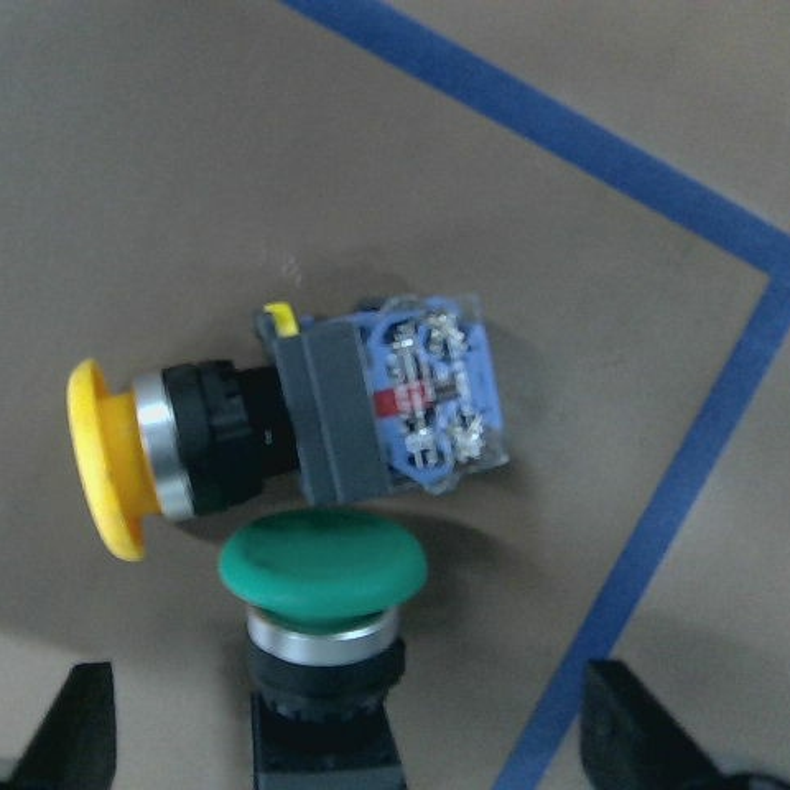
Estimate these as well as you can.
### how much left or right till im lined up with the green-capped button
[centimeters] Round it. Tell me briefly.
1 centimetre to the left, roughly.

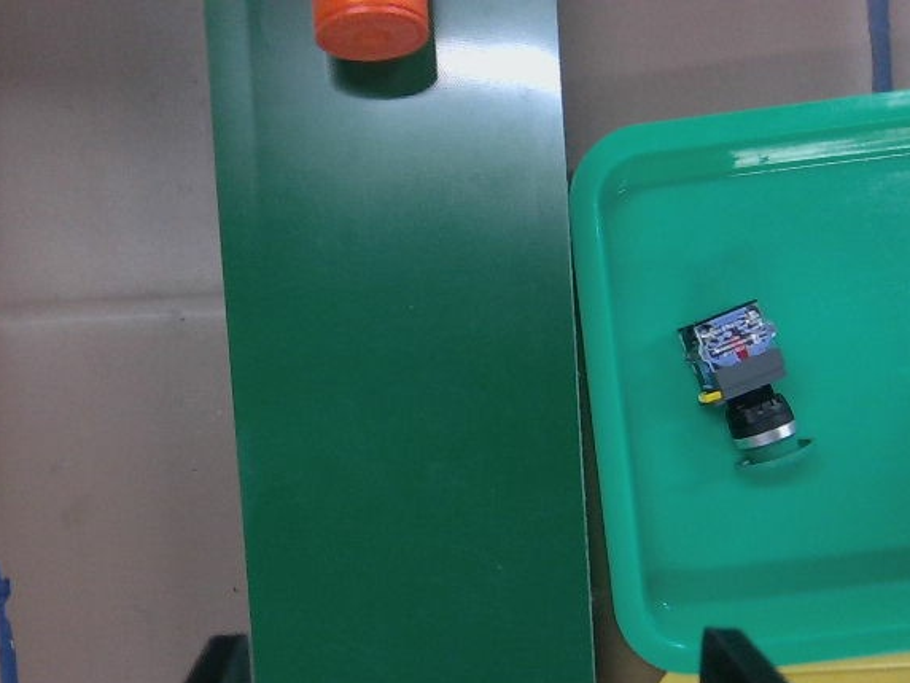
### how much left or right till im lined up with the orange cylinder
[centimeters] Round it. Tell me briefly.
4 centimetres to the left, roughly.

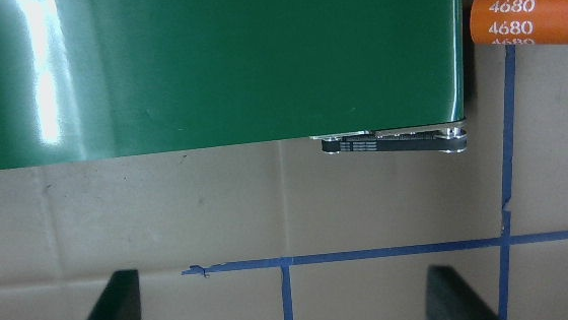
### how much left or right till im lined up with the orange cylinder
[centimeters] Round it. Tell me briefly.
22 centimetres to the right, roughly.

